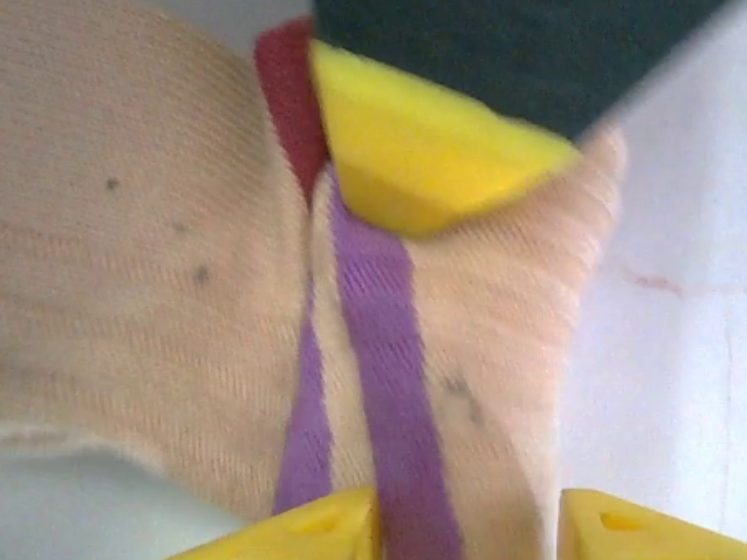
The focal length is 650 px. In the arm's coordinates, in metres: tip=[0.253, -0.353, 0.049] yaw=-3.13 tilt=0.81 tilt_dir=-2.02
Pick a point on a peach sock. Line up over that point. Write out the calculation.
Peach sock: pixel (477, 332)
Spot straight below the gripper: (466, 523)
Gap right in the image ≈ 0.002 m
Gap up in the image ≈ 0.028 m
Image right, in the arm's axes = (cos(yaw), sin(yaw)) = (cos(-3.13), sin(-3.13)) = (-1.000, -0.012)
Image up, in the arm's axes = (-sin(yaw), cos(yaw)) = (0.012, -1.000)
Move = gap right × image right + gap up × image up = 0.002 × (-1.000, -0.012) + 0.028 × (0.012, -1.000) = (-0.002, -0.028) m
Target = tip + move = (0.253, -0.353) + (-0.002, -0.028) = (0.251, -0.381) m
Distance to move = √((-0.002)² + (-0.028)²) = 0.028 m
Already lined up (within 0.02 m)? 0.028 ≥ 0.02, so no
